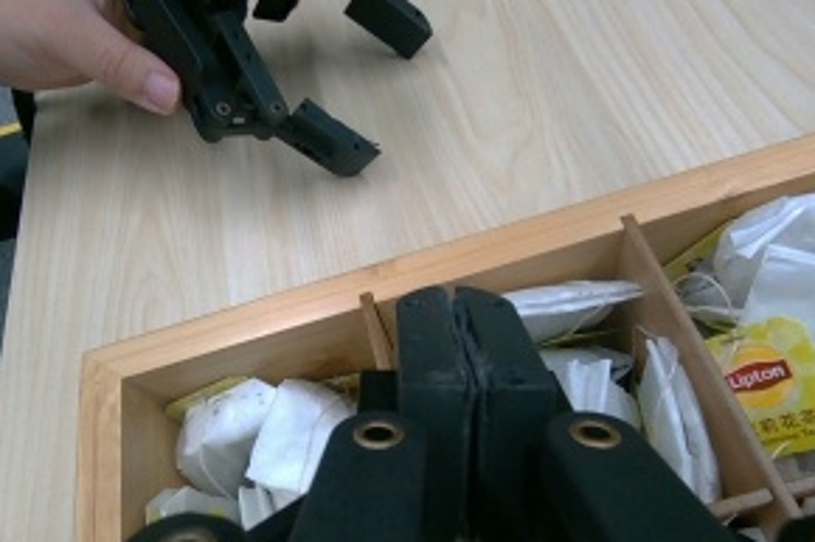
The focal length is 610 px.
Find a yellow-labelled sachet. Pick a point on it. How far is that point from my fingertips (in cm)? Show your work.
Where the fingertips would meet: at (443, 341), depth: about 11.2 cm
Yellow-labelled sachet: at (765, 355), depth: about 14.3 cm
Ahead = object depth - fingertip depth = 14.3 - 11.2 = 3.1 cm
Right of the fingertips: about 7.9 cm
Down from the fingertips: about 0.6 cm
Straight-line distance = sqrt(ahead^2 + right^2 + down^2) = sqrt(3.1^2 + 7.9^2 + 0.6^2) = 8.5 cm
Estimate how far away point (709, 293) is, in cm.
15.5
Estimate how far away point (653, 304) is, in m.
0.151
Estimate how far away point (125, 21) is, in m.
0.256
